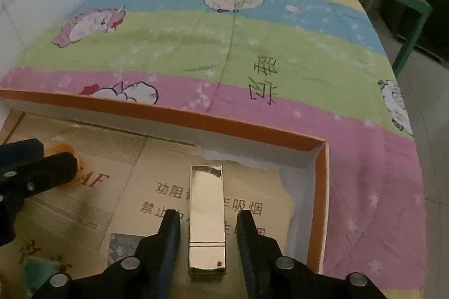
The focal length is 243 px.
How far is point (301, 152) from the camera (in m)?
0.132
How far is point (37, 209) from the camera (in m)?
0.136
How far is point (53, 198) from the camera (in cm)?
14.1
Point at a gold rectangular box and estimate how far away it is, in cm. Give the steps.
Position in the image: (207, 219)
Endpoints: (189, 220), (224, 220)
Size in pixels = 224 - 189 = 35 px
Physical size ≈ 1.8 cm
Distance from the camera = focal length × physical size / size in pixels = 243 × 1.8 / 35 = 12.5 cm
